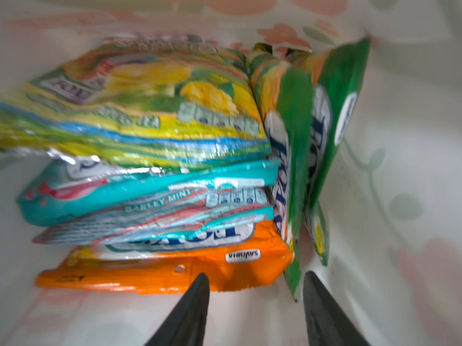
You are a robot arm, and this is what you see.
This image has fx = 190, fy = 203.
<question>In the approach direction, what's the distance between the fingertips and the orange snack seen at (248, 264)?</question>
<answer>Measured along the approach axis, the fingertips are short of the orange snack seen at (248, 264) by 3.5cm.</answer>
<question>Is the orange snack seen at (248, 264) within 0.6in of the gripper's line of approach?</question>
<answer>Nope</answer>
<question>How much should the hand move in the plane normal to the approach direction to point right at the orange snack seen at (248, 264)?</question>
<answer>Aligning the claw with the orange snack seen at (248, 264) in gripper coordinates takes 0.5cm left and 3.1cm down.</answer>
